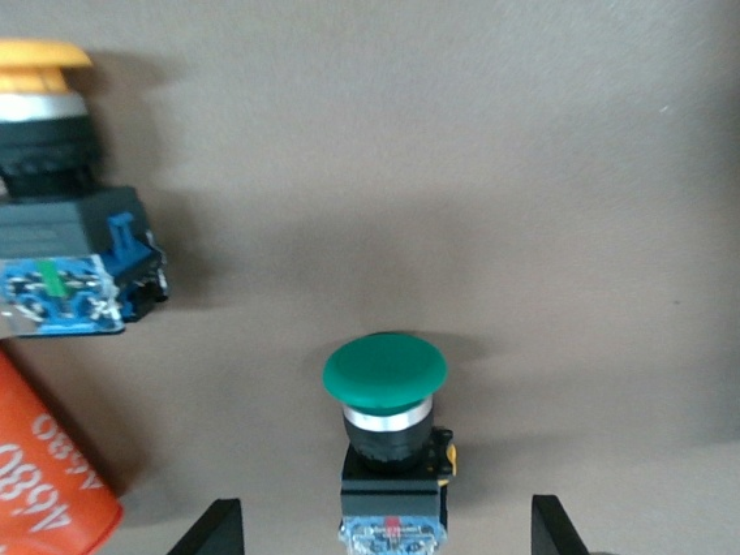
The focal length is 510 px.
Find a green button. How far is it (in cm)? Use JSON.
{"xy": [381, 374], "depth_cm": 15.4}
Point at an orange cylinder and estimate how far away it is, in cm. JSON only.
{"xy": [59, 511], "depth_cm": 17.2}
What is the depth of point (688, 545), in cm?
20.3
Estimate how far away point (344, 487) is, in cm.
16.5
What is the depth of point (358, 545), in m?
0.17
